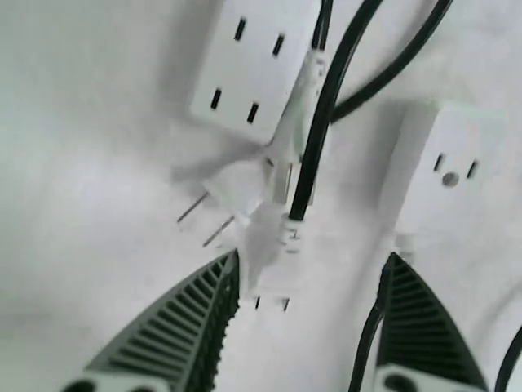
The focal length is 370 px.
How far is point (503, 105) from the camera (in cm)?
13.9
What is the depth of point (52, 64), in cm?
13.0
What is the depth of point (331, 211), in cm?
15.0
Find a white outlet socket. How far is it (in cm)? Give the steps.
Position in the image: (259, 40)
Endpoints: (208, 43), (297, 73)
Size in the image = √((297 − 208)² + (73 − 43)²) = 94 px
Real size ≈ 2.9 cm
Depth = focal length × real size / size in the image = 370 × 2.9 / 94 = 11.4 cm
